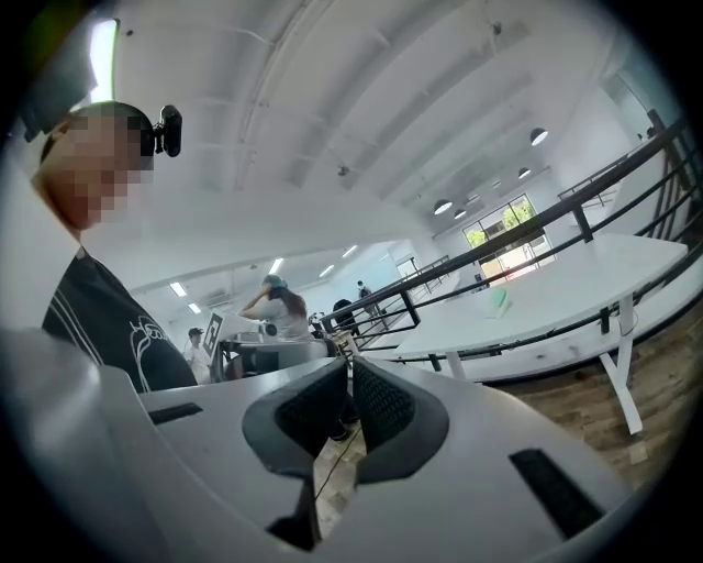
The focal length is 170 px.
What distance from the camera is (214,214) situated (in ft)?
7.996

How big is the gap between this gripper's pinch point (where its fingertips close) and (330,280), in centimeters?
830.4

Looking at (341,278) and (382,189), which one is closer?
(382,189)

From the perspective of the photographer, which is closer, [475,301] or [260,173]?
[475,301]

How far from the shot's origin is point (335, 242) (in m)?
4.378

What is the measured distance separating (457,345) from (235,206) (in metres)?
3.835

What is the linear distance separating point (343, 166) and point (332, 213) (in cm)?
171.5

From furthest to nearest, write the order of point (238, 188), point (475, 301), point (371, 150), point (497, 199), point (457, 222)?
point (457, 222), point (497, 199), point (371, 150), point (238, 188), point (475, 301)

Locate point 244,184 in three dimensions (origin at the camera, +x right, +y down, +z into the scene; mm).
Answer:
(-2057, -1852, 2614)

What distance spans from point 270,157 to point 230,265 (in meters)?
2.253

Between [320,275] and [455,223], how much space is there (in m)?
7.810

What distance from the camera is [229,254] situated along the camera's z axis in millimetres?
2615

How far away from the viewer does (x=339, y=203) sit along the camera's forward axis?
459.6cm

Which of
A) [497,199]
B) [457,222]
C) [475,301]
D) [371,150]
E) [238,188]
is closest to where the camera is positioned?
[475,301]

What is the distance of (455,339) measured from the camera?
678mm

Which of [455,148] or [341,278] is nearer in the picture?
[455,148]

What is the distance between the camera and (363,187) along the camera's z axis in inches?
202.08

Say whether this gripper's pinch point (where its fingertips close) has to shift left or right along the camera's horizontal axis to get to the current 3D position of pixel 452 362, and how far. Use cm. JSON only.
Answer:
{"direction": "right", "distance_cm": 63.1}

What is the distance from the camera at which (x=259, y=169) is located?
2784mm

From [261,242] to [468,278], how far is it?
9665mm

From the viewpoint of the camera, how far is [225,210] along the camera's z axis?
2.573 meters

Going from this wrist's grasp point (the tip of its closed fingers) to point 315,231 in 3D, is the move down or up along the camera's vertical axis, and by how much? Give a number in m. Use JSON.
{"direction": "up", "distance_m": 1.265}

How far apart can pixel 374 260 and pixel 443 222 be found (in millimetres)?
4609

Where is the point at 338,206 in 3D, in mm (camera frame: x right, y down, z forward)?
(-352, -2141, 4554)

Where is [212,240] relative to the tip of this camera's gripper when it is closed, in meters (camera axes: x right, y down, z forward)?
(-2.471, -0.767, 2.313)

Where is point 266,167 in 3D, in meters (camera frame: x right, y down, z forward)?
(-1.756, -2.333, 2.834)

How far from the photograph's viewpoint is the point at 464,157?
15.587ft
